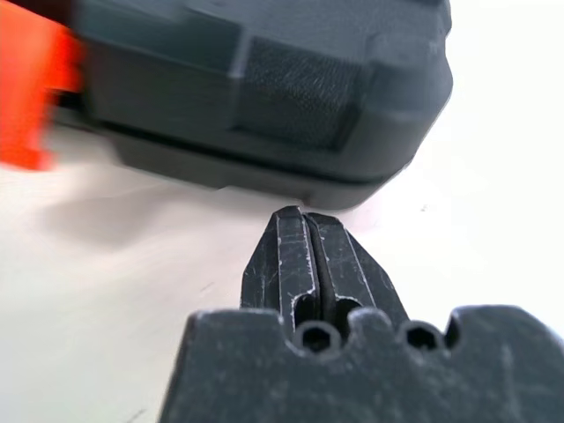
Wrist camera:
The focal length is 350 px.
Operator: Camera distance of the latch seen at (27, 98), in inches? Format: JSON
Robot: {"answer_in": 3.3}
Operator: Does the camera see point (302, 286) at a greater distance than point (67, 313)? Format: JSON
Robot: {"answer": false}
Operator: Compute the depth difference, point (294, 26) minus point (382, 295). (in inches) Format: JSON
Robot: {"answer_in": 0.9}
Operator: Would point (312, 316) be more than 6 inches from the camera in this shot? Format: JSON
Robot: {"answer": false}
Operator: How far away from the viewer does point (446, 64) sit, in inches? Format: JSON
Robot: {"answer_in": 3.9}
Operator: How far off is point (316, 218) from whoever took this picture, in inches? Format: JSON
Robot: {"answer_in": 3.5}
